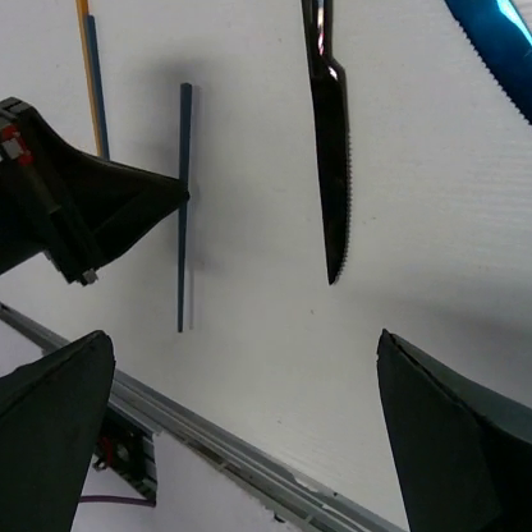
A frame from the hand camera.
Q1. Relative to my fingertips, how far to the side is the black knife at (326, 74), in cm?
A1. 3.6 centimeters right.

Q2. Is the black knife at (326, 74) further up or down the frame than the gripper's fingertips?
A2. Up.

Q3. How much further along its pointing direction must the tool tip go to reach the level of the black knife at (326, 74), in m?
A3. 0.166 meters.

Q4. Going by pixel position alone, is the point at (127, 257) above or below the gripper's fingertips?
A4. Above.

